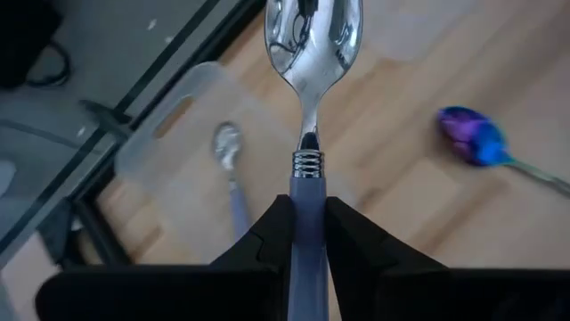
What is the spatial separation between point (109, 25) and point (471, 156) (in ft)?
6.34

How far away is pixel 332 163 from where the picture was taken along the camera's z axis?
0.29 metres

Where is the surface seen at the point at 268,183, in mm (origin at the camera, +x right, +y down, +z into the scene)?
(-19, 21, 302)

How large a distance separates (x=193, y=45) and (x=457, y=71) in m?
0.28

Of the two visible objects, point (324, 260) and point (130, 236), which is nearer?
point (324, 260)

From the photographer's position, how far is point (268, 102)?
0.32 meters

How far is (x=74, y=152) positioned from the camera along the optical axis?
1.49 meters

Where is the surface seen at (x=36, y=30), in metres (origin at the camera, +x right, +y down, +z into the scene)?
(-1.440, -0.760, 1.640)

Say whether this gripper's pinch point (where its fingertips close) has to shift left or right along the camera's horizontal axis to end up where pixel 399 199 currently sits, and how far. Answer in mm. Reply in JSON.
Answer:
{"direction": "right", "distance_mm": 93}

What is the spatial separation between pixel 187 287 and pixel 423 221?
0.848 ft

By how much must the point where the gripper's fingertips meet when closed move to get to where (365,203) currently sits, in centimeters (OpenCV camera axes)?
(6.4, 1.9, 16.1)

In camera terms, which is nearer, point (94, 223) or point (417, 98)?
point (417, 98)

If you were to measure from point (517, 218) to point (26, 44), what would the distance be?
227.8 centimetres

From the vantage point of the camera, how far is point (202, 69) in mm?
347

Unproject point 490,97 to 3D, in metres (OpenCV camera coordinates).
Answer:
(0.182, -0.059, 0.256)

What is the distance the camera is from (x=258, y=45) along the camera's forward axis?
1.108 feet

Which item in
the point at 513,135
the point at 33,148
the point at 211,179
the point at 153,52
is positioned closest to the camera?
the point at 513,135

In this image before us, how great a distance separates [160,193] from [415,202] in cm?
27.6

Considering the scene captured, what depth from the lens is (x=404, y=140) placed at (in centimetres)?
27.1

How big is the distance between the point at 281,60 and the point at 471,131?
193mm

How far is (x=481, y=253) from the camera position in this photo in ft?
0.78

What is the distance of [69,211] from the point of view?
345 mm

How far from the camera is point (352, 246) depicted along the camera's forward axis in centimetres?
7.3

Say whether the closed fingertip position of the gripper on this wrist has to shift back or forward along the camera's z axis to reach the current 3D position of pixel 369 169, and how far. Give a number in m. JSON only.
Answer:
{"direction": "forward", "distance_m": 0.166}

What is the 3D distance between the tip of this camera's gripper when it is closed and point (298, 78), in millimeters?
52

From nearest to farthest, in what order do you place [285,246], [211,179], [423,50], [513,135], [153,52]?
[285,246]
[513,135]
[423,50]
[211,179]
[153,52]

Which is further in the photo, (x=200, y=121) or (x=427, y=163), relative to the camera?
(x=200, y=121)
